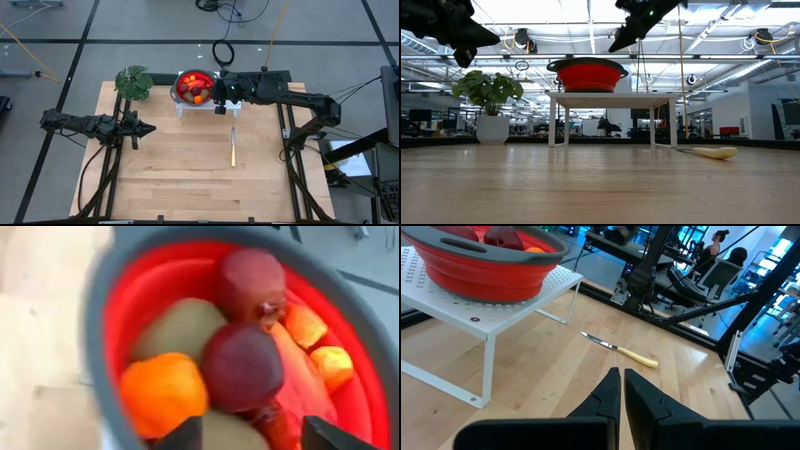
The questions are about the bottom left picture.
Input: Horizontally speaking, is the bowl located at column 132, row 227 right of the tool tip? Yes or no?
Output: no
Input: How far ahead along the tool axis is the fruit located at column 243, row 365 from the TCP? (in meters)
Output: 0.075 meters
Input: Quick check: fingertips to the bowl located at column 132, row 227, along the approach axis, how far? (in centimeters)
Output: 10.0 centimeters
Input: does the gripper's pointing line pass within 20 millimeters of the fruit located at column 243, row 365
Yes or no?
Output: yes
